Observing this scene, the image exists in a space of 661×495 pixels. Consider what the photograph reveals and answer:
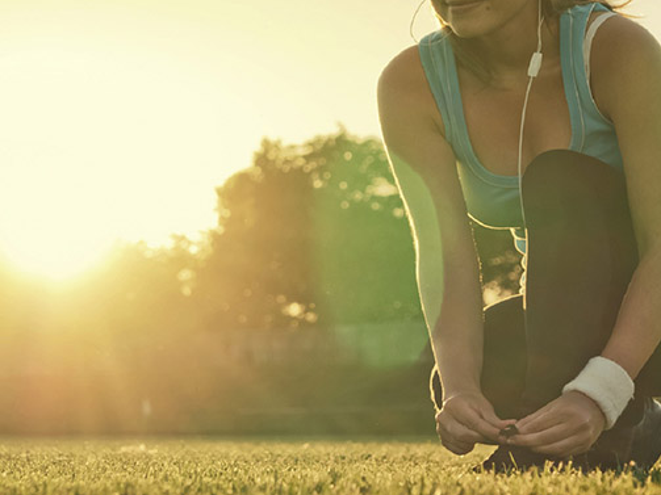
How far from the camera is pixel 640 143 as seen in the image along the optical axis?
3437mm

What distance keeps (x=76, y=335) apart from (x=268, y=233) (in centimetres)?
1388

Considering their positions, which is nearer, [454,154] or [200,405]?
[454,154]

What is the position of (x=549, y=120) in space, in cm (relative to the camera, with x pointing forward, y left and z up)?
(379, -84, 49)

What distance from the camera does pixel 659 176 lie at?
11.2 ft

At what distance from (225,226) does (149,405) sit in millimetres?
21993

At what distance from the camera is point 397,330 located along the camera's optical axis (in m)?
36.2

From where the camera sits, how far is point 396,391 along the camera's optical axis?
33211 millimetres

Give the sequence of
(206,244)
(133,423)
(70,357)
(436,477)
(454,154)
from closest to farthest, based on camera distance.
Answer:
(436,477) → (454,154) → (133,423) → (70,357) → (206,244)

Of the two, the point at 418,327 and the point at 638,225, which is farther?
the point at 418,327

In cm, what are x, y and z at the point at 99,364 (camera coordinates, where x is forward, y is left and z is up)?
(3454, 830, -420)

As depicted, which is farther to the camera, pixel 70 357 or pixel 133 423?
pixel 70 357

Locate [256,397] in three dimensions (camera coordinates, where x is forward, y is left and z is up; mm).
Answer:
(33091, 2512, -5082)

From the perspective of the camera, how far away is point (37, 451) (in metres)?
7.78

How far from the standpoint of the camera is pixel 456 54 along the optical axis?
387 centimetres

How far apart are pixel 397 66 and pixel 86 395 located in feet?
96.4

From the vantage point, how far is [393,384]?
33.9 meters

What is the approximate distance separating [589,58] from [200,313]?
165 feet

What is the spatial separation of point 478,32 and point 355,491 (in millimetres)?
1758

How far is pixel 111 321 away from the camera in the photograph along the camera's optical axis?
44.7 m

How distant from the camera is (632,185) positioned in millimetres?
3485

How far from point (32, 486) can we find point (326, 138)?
4955 cm

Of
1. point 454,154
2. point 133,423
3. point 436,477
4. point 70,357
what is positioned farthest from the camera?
point 70,357
